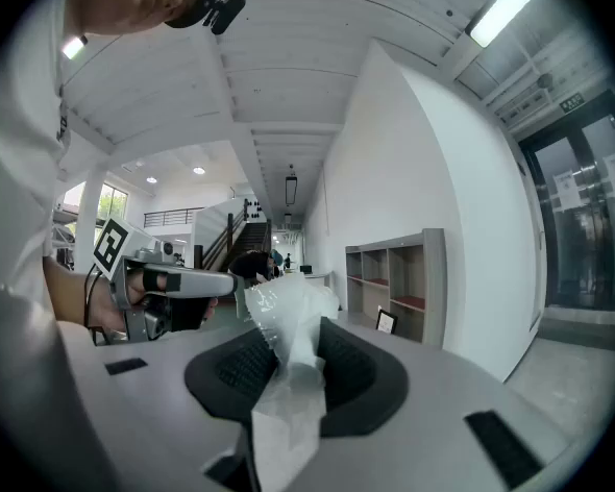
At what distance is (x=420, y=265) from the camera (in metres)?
0.711

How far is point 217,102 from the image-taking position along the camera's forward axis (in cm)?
107.4

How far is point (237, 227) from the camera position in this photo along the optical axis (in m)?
5.676

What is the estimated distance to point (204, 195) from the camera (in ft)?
17.936

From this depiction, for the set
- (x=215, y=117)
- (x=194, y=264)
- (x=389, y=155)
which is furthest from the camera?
(x=194, y=264)

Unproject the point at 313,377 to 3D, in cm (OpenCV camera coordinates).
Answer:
(0.4, 8.6, 8.6)

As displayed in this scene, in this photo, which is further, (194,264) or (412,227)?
(194,264)

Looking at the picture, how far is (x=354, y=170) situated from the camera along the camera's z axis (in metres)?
1.424

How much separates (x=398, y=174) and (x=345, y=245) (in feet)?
3.458

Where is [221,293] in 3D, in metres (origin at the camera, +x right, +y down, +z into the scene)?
(-0.100, 0.056, 0.167)

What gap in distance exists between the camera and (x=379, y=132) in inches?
36.64

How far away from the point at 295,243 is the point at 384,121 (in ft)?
16.144

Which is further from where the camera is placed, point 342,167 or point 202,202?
point 202,202

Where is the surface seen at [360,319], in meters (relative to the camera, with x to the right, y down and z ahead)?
(0.426, 0.596, 1.188)

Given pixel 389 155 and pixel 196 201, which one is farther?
pixel 196 201

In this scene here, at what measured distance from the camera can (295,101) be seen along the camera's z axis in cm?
136.0

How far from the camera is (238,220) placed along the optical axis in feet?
19.416

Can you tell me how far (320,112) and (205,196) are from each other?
229.58 inches

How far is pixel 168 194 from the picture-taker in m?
5.139

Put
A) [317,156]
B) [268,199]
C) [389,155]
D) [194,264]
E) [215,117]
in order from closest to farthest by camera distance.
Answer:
1. [389,155]
2. [215,117]
3. [317,156]
4. [194,264]
5. [268,199]

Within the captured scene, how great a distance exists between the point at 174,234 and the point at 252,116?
6038 millimetres

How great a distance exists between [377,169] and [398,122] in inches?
14.28

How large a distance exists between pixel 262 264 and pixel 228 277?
2.096m
